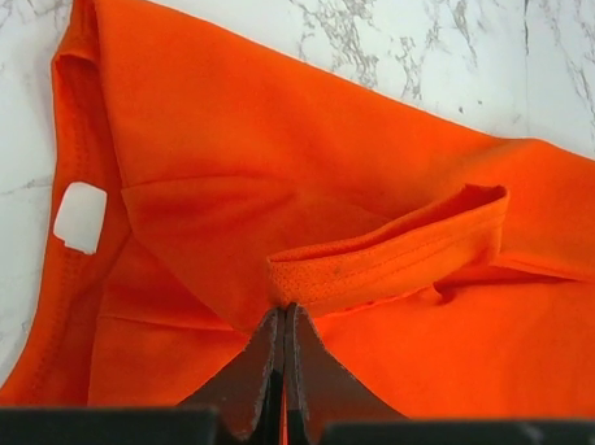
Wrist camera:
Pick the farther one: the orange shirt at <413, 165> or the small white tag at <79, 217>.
The orange shirt is farther.

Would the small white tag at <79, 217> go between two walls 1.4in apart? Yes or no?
Yes.

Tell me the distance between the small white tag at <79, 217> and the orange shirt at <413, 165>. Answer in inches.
Roughly 7.2in in a straight line.

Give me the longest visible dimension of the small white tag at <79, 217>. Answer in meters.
0.027m.

